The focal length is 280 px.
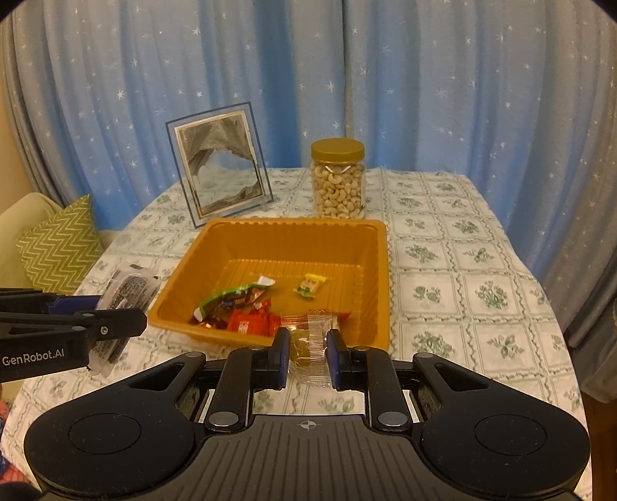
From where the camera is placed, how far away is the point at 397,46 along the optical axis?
540mm

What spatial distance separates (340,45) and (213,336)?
0.671 meters

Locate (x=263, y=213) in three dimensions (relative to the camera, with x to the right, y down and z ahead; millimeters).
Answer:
(-88, -105, 568)

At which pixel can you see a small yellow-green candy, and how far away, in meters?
(309,287), 0.383 meters

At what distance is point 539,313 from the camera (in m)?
0.312

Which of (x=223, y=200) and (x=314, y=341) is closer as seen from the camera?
(x=314, y=341)

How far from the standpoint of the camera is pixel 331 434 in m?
0.052

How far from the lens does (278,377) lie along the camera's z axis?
8.7 cm

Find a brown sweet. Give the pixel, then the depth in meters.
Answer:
(309,341), 0.136 meters

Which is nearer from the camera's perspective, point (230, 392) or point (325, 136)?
point (230, 392)

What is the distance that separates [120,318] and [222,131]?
45.5cm

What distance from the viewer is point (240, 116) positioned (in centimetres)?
50.1

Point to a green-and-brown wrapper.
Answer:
[231,299]

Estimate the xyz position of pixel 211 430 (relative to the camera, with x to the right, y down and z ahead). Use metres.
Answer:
(-0.021, 0.035, 0.052)

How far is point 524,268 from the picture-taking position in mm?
377

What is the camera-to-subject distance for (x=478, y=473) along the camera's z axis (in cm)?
3.5

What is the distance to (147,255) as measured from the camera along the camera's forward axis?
491mm

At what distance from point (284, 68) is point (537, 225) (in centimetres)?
88.1

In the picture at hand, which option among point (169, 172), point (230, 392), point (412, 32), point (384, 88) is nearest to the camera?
point (230, 392)

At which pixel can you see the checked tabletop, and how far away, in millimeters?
(463, 278), 380 millimeters

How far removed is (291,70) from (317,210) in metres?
0.446
